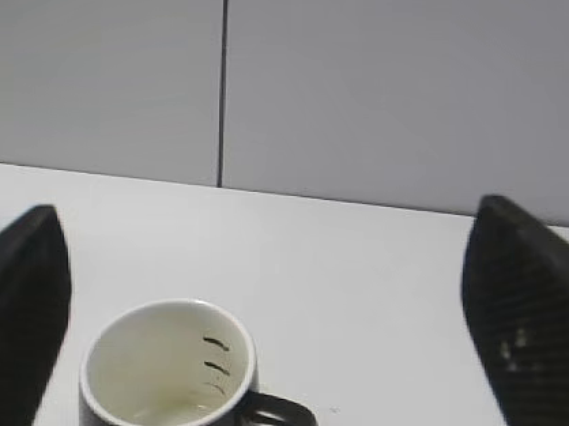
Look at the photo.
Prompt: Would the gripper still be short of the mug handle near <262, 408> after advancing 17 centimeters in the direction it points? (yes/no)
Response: No.

